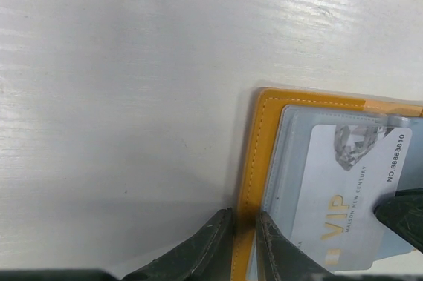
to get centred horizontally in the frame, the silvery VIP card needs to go left.
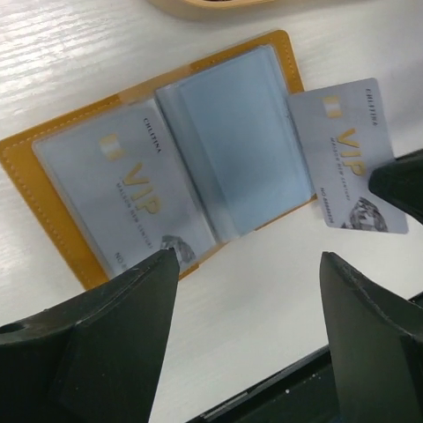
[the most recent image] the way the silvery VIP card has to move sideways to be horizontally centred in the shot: left.
